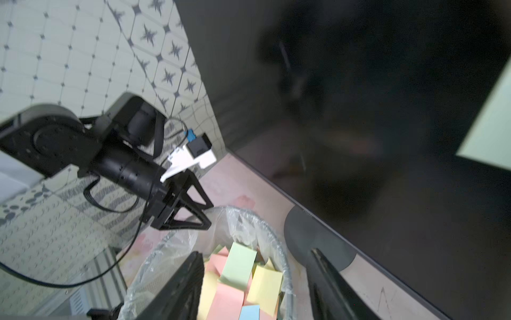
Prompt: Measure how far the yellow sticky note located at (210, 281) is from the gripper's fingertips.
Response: 287 millimetres.

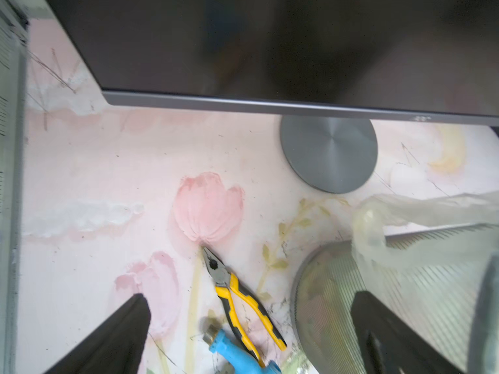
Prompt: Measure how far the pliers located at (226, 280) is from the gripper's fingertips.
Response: 234 millimetres.

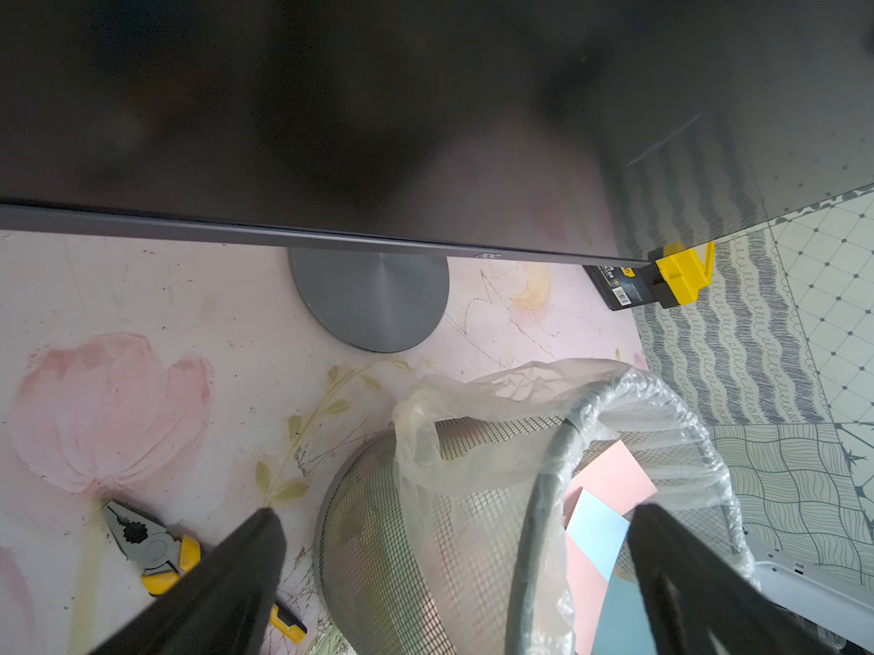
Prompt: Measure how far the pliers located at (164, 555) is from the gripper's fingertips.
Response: 277 millimetres.

